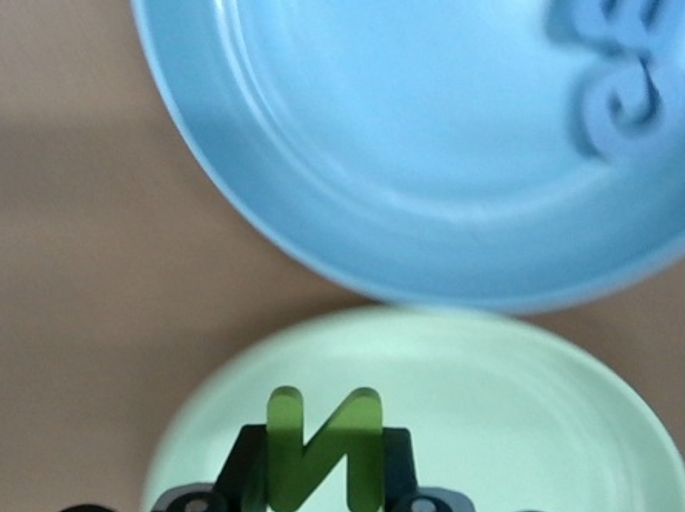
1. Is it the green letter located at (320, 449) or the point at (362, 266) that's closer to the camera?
green letter located at (320, 449)
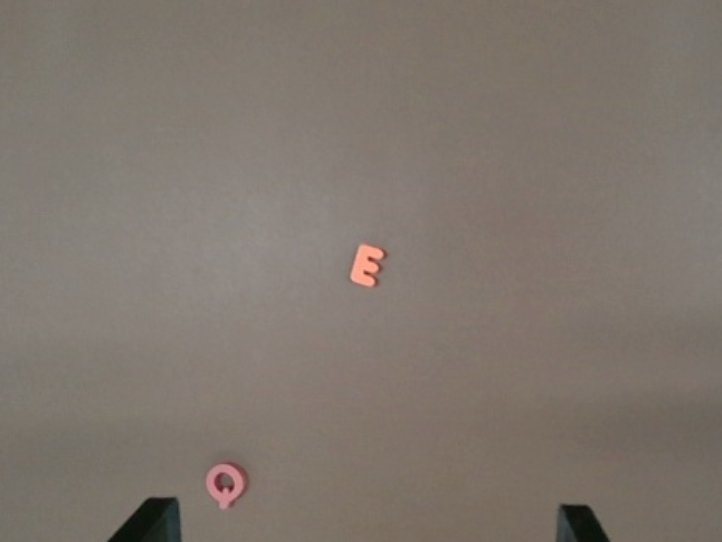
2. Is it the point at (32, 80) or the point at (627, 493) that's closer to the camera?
point at (627, 493)
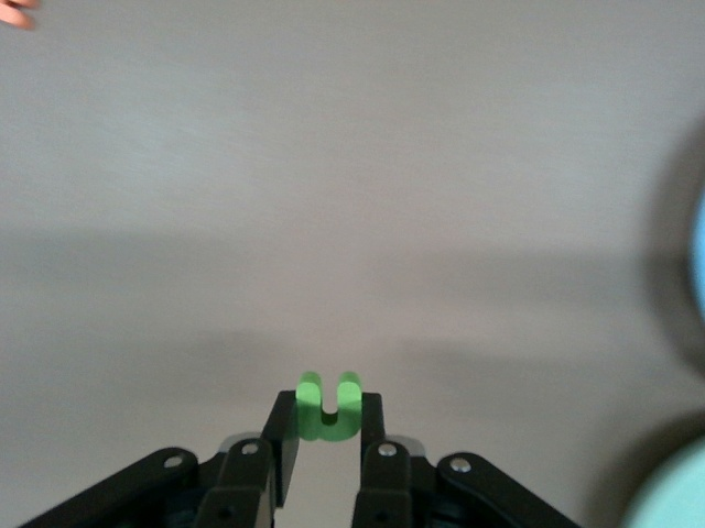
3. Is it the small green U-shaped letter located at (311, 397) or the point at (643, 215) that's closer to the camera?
small green U-shaped letter located at (311, 397)
